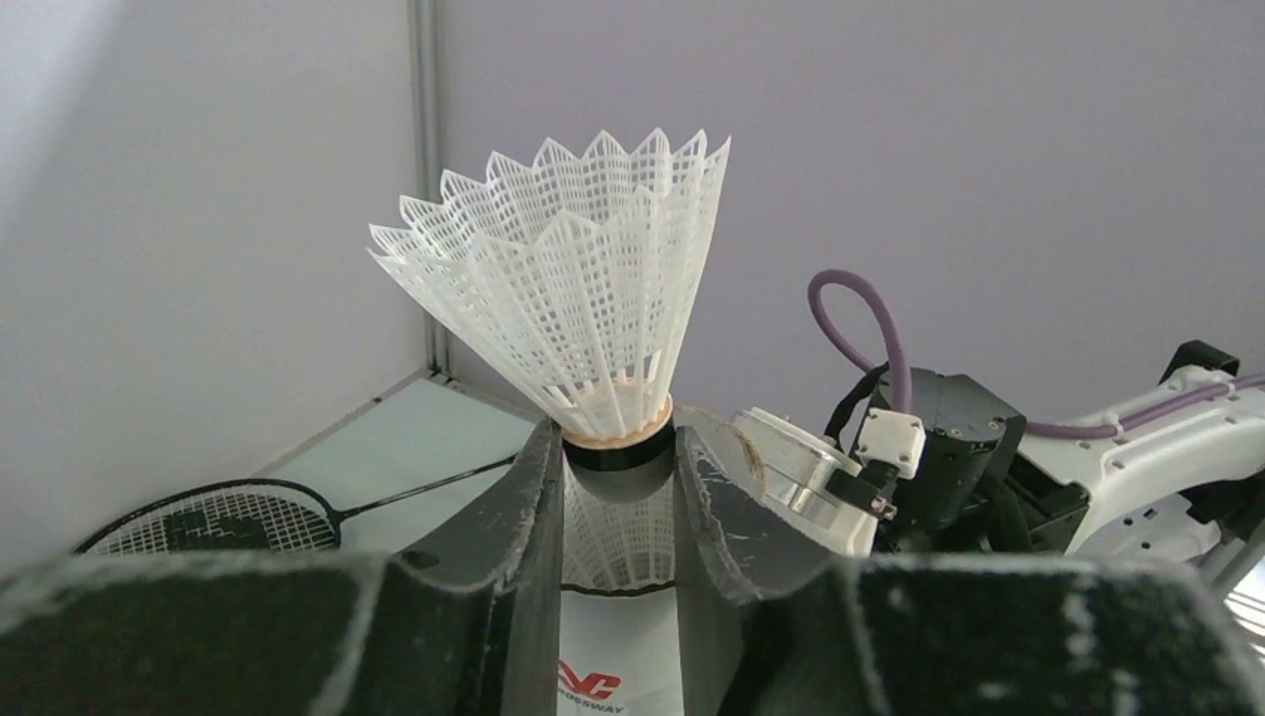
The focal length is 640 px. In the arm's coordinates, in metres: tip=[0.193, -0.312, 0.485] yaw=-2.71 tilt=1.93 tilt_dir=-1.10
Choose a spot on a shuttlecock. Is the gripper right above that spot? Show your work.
Shuttlecock: pixel (555, 254)
Going straight down, the gripper lands at: (626, 435)
Error right in the picture ≈ -0.017 m
Error up in the picture ≈ -0.015 m (measured parallel to the ground, though from here the point appears above the landing spot)
Picture right, in the arm's axes = (cos(yaw), sin(yaw)) = (cos(-2.71), sin(-2.71)) = (-0.908, -0.418)
Picture up, in the arm's axes = (-sin(yaw), cos(yaw)) = (0.418, -0.908)
Move = error right × picture right + error up × picture up = -0.017 × (-0.908, -0.418) + (-0.015) × (0.418, -0.908) = (0.009, 0.021) m
Target = tip + move = (0.193, -0.312) + (0.009, 0.021) = (0.202, -0.291) m
Distance to move = √(0.009² + 0.021²) = 0.023 m
Lined up (within 0.02 m)? 0.023 ≥ 0.02, so no
